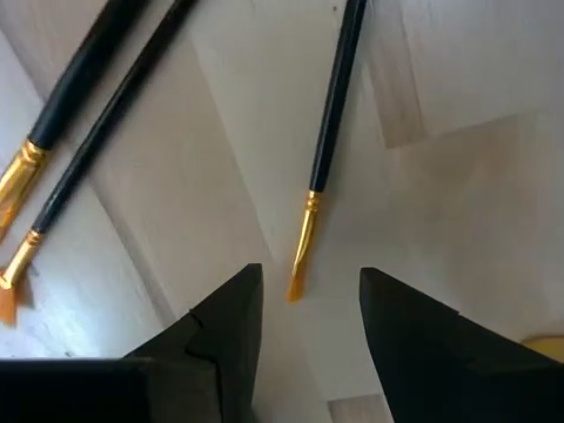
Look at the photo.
(1) Where does the gold ferrule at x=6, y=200 lie, in cm, relative to the point between the gripper's closed fingertips? Use camera axes x right, y up, z backward.
Solution: (-10.3, 2.4, -2.0)
